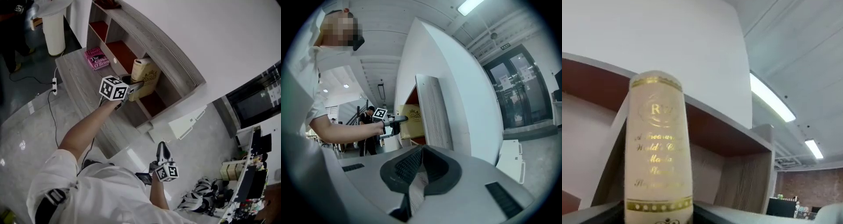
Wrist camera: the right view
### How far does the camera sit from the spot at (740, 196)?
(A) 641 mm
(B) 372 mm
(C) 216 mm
(C) 216 mm

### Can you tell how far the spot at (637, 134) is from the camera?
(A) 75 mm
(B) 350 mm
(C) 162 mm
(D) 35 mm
(A) 75 mm

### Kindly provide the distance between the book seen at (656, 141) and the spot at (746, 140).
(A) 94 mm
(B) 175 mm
(B) 175 mm

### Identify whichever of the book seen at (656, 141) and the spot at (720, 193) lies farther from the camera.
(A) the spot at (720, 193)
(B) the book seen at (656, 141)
(A) the spot at (720, 193)

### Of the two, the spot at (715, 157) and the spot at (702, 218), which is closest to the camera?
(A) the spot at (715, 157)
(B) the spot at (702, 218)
(B) the spot at (702, 218)

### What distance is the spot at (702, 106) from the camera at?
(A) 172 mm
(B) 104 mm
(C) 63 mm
(A) 172 mm

